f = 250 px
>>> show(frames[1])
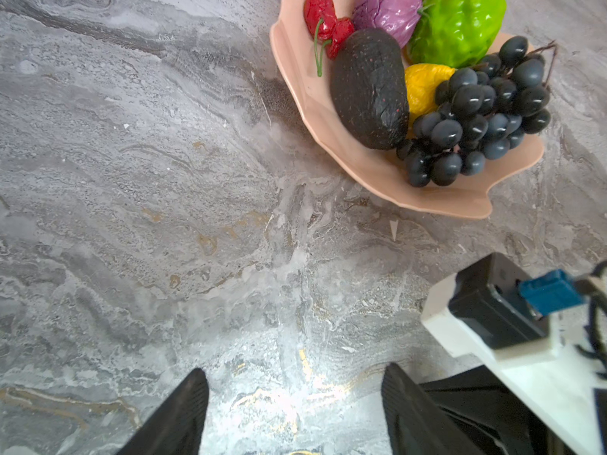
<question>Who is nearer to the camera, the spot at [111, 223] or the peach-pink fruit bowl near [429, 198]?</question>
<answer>The spot at [111, 223].</answer>
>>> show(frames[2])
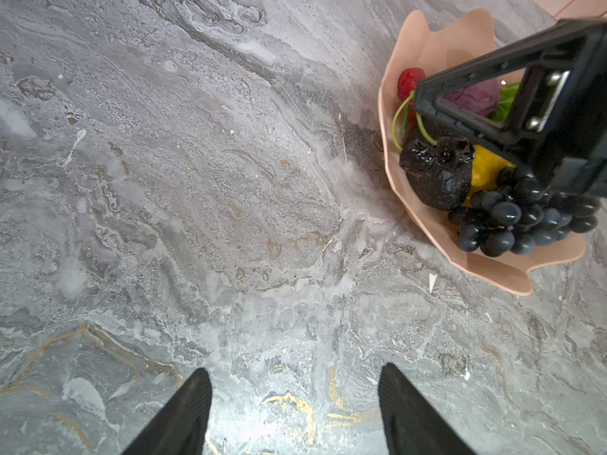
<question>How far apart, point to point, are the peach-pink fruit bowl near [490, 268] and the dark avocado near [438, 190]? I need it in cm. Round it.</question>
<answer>About 8 cm.</answer>
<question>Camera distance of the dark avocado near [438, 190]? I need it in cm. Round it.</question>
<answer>About 24 cm.</answer>
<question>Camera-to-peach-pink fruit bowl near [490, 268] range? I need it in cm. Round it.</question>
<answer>About 23 cm.</answer>
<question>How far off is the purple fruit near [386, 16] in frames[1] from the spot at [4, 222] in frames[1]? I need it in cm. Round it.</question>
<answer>About 30 cm.</answer>
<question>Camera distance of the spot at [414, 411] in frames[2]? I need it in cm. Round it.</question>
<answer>About 7 cm.</answer>
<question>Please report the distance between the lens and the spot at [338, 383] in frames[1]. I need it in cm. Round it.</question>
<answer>About 20 cm.</answer>
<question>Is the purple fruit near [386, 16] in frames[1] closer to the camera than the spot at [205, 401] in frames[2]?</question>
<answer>Nope.</answer>
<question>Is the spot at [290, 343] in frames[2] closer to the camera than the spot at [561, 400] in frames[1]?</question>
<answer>Nope.</answer>
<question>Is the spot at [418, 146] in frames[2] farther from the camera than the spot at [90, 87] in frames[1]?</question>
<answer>Yep.</answer>
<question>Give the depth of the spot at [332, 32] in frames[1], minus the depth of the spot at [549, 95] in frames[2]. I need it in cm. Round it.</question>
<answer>6 cm.</answer>
